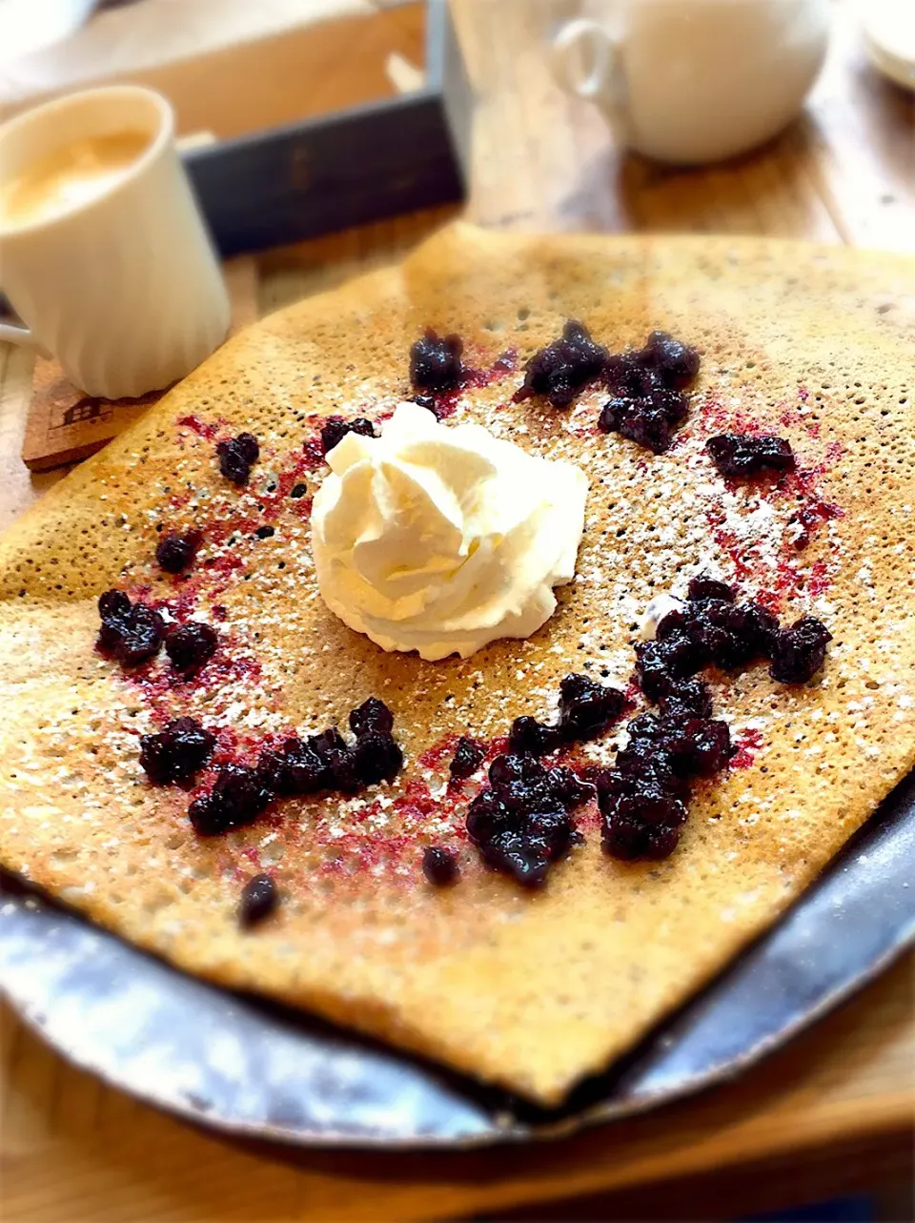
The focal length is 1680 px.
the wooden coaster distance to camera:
23.7 inches.
